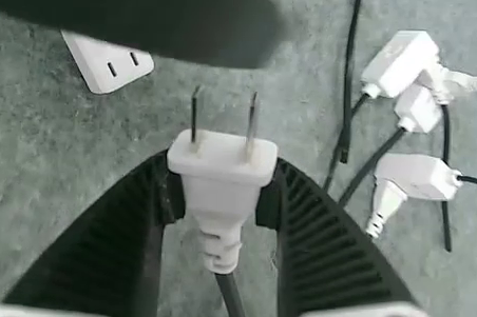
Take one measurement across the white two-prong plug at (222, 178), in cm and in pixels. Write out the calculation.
True size ≈ 2.4 cm
Edges: (167, 156), (259, 193)
Apparent size = √((259 - 167)² + (193 - 156)²) = 99 px
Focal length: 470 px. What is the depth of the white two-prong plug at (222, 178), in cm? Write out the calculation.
Depth = focal length · true size / apparent size = 470 · 2.4 / 99 = 11.4 cm
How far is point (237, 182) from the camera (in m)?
0.12
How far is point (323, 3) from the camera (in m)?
0.32
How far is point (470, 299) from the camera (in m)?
0.41
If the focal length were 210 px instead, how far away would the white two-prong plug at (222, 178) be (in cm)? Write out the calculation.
Depth = focal length · true size / apparent size = 210 · 2.4 / 99 = 5.1 cm
